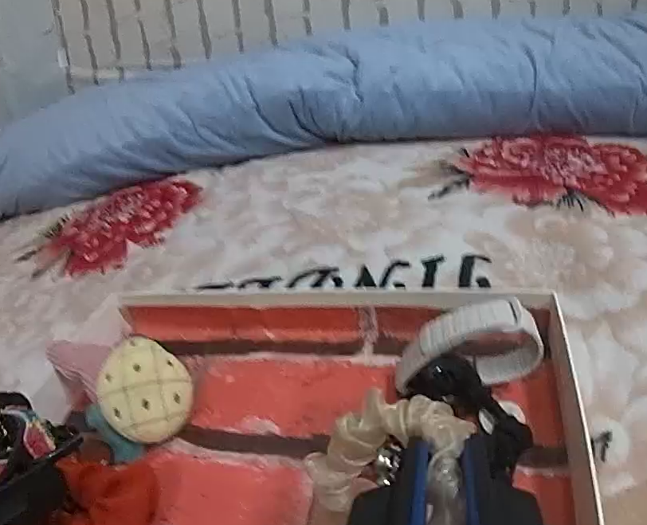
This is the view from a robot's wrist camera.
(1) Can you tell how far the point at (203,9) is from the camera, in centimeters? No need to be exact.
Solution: approx. 101 cm
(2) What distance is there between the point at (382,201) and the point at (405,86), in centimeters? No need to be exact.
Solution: approx. 23 cm
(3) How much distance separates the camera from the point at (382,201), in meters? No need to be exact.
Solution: approx. 0.50 m
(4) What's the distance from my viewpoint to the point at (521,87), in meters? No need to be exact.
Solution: approx. 0.59 m
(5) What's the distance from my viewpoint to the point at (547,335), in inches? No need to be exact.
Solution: approx. 11 in
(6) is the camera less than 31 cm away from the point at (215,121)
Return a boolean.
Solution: false
